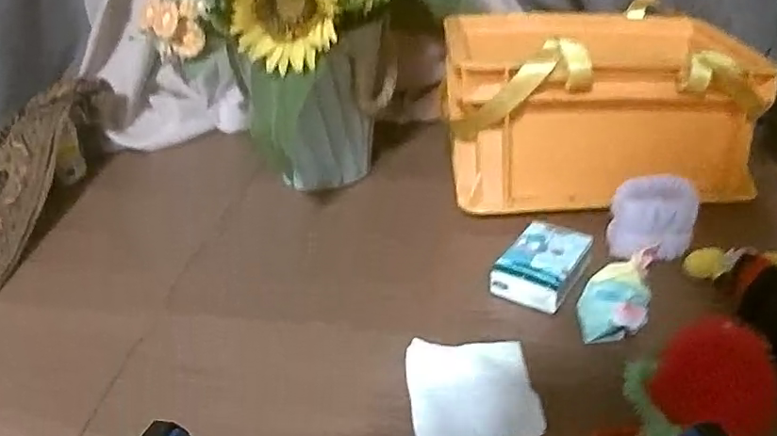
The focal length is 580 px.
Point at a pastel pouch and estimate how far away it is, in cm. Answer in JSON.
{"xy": [614, 306], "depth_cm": 35.9}
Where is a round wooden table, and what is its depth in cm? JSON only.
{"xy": [272, 299], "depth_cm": 43.6}
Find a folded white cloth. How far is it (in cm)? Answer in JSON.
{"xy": [472, 395], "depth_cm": 34.1}
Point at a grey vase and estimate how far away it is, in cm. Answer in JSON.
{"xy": [315, 121], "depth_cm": 51.5}
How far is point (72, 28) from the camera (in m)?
0.66
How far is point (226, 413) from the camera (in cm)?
34.6
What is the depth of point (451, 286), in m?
0.44
